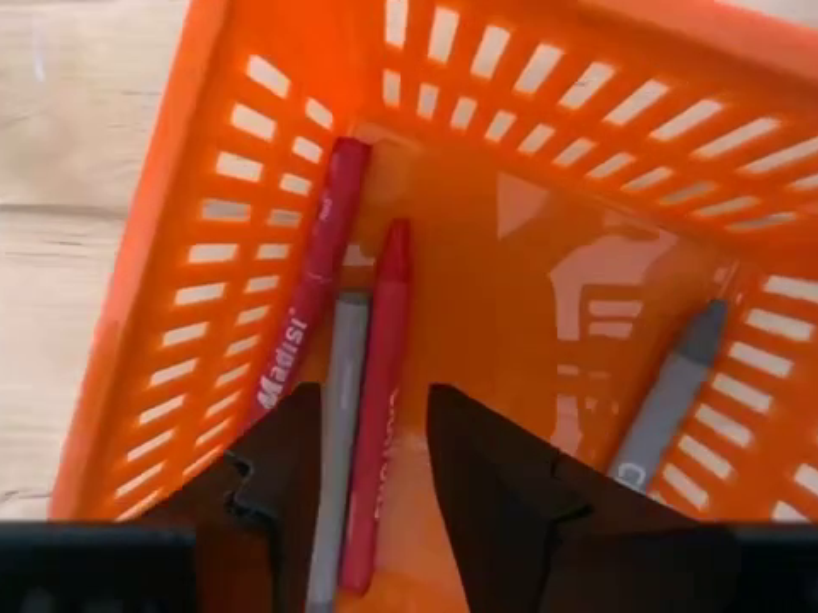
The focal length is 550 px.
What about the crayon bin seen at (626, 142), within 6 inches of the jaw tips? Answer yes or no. Yes.
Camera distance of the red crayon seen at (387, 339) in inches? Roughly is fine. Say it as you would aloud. Five inches.
